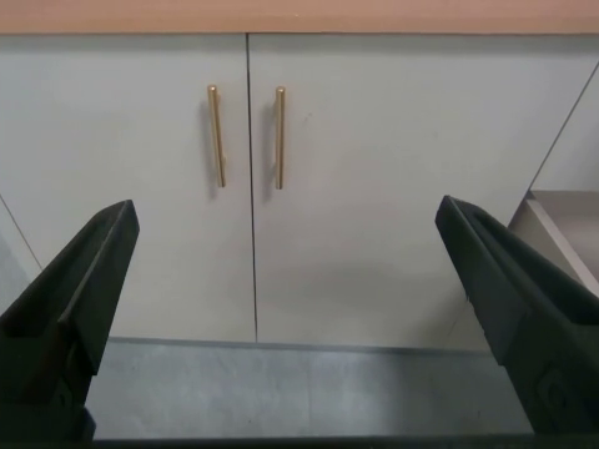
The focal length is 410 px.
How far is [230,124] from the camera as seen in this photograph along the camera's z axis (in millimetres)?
453

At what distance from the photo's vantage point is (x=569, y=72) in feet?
1.43

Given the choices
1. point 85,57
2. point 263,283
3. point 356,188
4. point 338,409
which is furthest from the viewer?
point 338,409

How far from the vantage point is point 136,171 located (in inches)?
19.30

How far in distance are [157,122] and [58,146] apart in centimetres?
13.3

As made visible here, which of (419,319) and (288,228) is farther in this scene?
(419,319)

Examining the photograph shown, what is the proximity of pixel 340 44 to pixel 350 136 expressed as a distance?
0.10 meters

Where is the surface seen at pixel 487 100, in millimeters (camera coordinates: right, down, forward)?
(196, -131, 451)

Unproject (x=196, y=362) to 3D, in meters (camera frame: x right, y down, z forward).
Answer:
(-0.226, 0.302, 0.872)

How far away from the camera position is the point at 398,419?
0.83 meters

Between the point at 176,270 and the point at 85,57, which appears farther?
the point at 176,270

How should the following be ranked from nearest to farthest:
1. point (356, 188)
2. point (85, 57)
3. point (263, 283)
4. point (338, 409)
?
point (85, 57), point (356, 188), point (263, 283), point (338, 409)

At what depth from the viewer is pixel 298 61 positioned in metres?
0.41

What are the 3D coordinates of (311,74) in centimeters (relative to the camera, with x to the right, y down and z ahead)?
(1.1, -15.3, 42.1)

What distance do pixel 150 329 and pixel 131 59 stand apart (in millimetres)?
477

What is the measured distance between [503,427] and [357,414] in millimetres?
291

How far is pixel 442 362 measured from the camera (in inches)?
36.50

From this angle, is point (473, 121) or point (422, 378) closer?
point (473, 121)

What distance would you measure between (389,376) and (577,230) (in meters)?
0.48

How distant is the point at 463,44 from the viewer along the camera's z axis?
0.41 meters

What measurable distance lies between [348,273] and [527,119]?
29.9cm

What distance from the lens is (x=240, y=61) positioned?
0.41 meters

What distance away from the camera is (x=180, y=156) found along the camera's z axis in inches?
18.85
